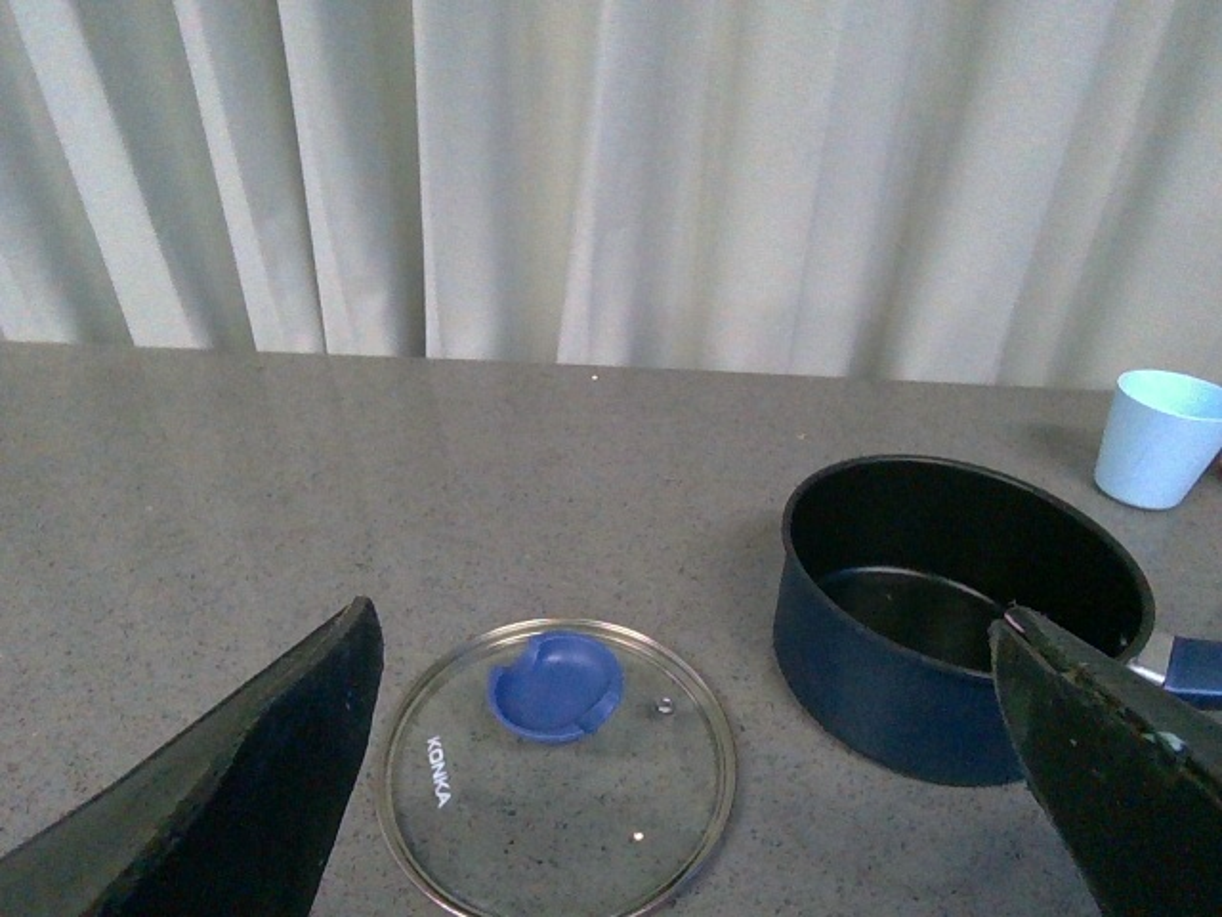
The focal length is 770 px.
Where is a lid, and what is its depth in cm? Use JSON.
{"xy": [506, 822], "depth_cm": 32.9}
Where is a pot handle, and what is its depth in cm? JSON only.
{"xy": [1180, 663], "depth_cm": 32.6}
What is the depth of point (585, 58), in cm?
60.1
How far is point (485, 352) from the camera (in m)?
0.750
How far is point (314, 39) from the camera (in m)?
0.589
